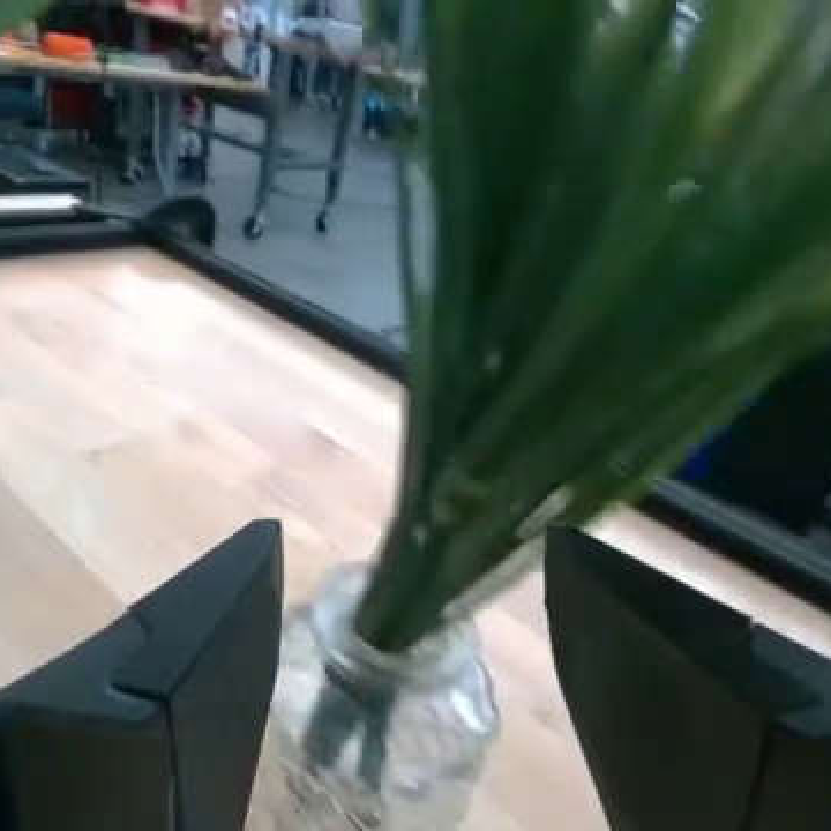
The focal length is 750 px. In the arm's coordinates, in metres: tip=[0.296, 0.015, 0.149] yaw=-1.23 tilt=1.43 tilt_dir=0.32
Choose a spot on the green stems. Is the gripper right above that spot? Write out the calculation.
Green stems: at (412, 499)
Where the gripper would land: below the picture
Error right in the picture: about 0.003 m
Error up in the picture: about 0.022 m
Picture right, in the arm's axes = (cos(yaw), sin(yaw)) = (cos(-1.23), sin(-1.23)) = (0.334, -0.942)
Picture up, in the arm's axes = (-sin(yaw), cos(yaw)) = (0.942, 0.334)
Move = error right * picture right + error up * picture up = 0.003 * (0.334, -0.942) + 0.022 * (0.942, 0.334) = (0.022, 0.005) m
Target = tip + move = (0.296, 0.015) + (0.022, 0.005) = (0.318, 0.020) m
Distance to move = sqrt(0.022^2 + 0.005^2) = 0.023 m
Lined up (within 0.02 m)? 0.023 >= 0.02, so no
